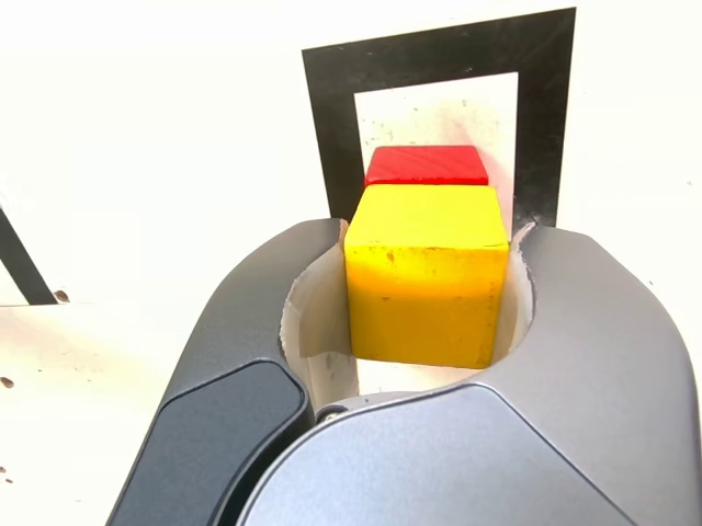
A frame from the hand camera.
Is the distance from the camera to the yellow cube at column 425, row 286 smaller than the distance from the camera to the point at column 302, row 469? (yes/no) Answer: no
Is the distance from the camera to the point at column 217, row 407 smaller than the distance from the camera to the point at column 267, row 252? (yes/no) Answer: yes
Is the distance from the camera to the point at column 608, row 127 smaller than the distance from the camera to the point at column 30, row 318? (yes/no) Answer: yes
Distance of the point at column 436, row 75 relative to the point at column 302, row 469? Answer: 0.149m
